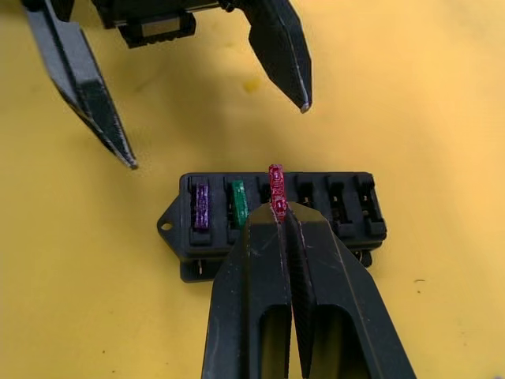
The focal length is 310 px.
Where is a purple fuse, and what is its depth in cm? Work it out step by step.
Position in the image: (202, 189)
Endpoints: (201, 184), (201, 230)
Size in the image = 230 - 184 = 46 px
Physical size ~ 2.0 cm
Distance = focal length * physical size / size in the image = 310 * 2.0 / 46 = 13.5 cm
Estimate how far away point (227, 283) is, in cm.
6.6
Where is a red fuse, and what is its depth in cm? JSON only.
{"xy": [279, 204], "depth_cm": 10.1}
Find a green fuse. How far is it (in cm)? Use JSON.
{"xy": [241, 211], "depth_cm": 13.1}
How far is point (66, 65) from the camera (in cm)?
10.4
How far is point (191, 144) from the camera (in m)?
0.171
